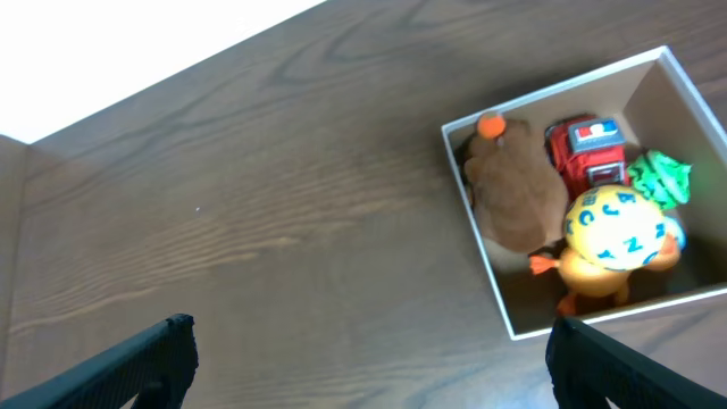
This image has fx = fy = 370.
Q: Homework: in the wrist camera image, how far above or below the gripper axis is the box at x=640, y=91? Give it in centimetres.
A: up 1.9 cm
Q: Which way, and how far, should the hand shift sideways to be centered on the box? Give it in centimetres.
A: right 24.7 cm
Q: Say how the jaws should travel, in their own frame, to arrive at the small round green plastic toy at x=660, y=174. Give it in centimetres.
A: right 23.7 cm, down 3.5 cm and forward 20.5 cm
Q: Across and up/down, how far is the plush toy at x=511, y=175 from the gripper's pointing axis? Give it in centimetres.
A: right 11.9 cm and down 3.8 cm
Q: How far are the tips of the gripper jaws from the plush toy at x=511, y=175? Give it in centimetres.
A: 24.4 cm
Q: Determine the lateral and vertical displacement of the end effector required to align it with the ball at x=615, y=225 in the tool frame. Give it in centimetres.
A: right 17.8 cm and down 5.6 cm
